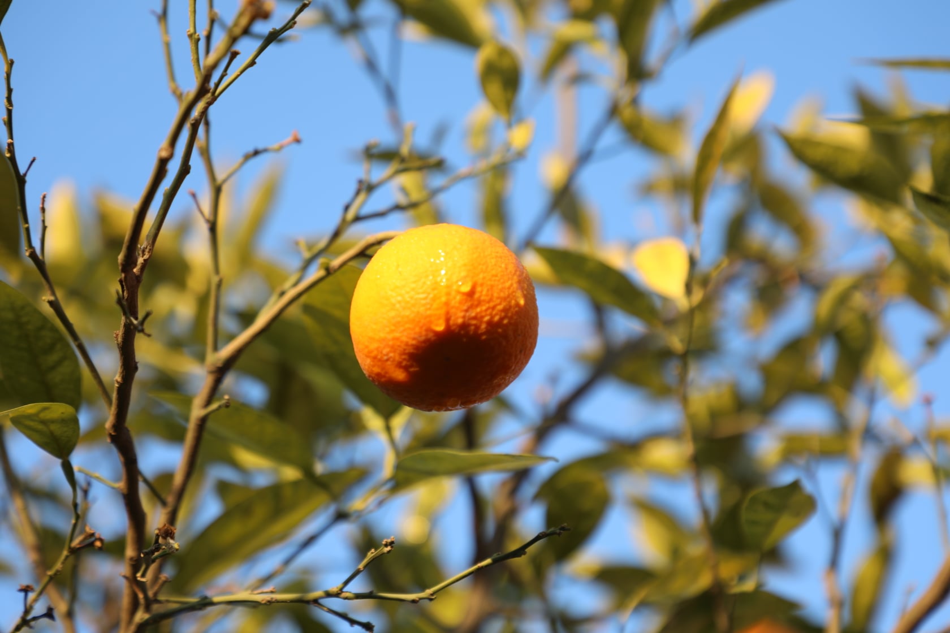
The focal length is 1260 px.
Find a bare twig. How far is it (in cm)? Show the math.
Position in the image: (338, 594)
Opposite edges: (141, 624), (566, 529)
Size in pixels = sqrt((566 - 141)^2 + (624 - 529)^2) = 435 px
Actual size ≈ 15.2 cm
Depth = focal length * actual size / size in pixels = 1260 * 15.2 / 435 = 44.0 cm
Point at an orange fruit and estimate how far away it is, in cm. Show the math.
Position in the image: (443, 317)
Opposite edges: (363, 368), (522, 268)
Size in pixels = sqrt((522 - 363)^2 + (368 - 268)^2) = 188 px
Actual size ≈ 6.9 cm
Depth = focal length * actual size / size in pixels = 1260 * 6.9 / 188 = 46.2 cm
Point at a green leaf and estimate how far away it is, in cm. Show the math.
Position in the image: (255, 526)
Opposite edges: (176, 575), (356, 469)
Size in pixels = sqrt((356 - 176)^2 + (575 - 469)^2) = 209 px
Actual size ≈ 9.2 cm
Depth = focal length * actual size / size in pixels = 1260 * 9.2 / 209 = 55.5 cm
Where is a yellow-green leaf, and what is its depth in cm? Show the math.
Position in the image: (712, 155)
Opposite edges: (692, 219), (736, 79)
Size in pixels = sqrt((736 - 692)^2 + (219 - 79)^2) = 147 px
Actual size ≈ 6.7 cm
Depth = focal length * actual size / size in pixels = 1260 * 6.7 / 147 = 57.4 cm
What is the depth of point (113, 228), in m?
0.754
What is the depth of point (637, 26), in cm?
71.6
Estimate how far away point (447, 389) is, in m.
0.472
